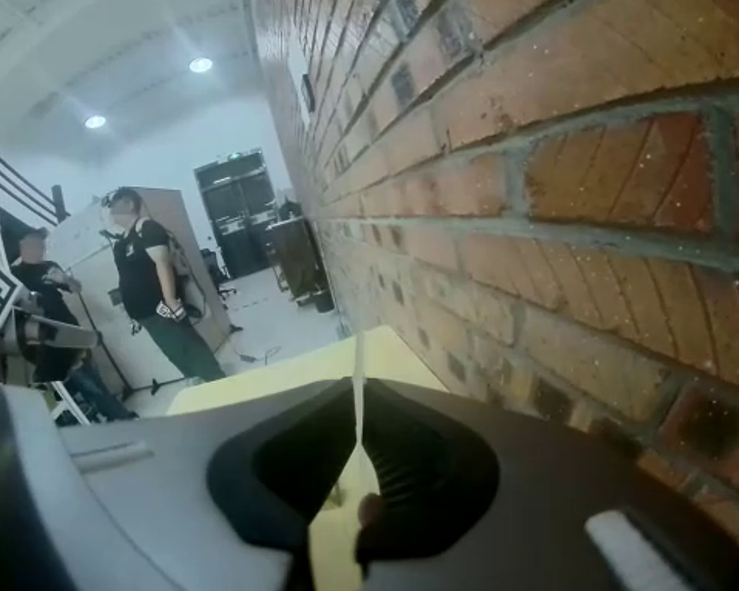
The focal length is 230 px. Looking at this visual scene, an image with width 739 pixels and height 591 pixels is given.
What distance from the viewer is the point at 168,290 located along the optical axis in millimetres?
1228

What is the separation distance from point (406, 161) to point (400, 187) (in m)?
0.044

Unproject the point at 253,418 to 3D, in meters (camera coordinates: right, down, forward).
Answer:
(-0.036, 0.040, 0.066)

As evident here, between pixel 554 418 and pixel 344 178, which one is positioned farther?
pixel 344 178

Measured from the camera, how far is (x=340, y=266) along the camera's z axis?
46.56 inches

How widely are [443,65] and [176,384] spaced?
268.3 centimetres

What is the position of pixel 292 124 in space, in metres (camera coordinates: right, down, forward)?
(-0.449, -0.983, 1.095)

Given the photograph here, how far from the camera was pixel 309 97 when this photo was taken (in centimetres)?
49.9

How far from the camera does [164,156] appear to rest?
130.66 inches

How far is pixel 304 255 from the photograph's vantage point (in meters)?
2.615

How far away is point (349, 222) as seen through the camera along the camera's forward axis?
25.51 inches

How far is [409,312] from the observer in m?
0.438

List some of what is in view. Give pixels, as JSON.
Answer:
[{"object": "white rectangular card", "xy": [358, 397]}]

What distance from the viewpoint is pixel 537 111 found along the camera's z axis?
0.091m

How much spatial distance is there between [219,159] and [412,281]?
548.1 centimetres

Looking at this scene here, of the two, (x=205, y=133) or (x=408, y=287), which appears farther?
(x=205, y=133)

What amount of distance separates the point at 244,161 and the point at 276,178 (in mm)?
859

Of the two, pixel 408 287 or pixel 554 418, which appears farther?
pixel 408 287
